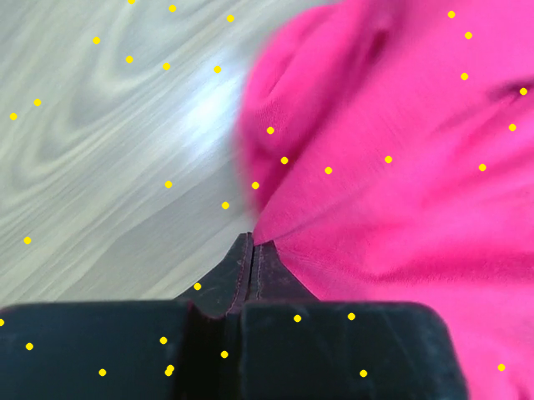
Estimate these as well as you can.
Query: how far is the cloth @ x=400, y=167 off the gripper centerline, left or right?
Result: right: 2.5 inches
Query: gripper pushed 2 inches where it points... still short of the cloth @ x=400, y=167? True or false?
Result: false
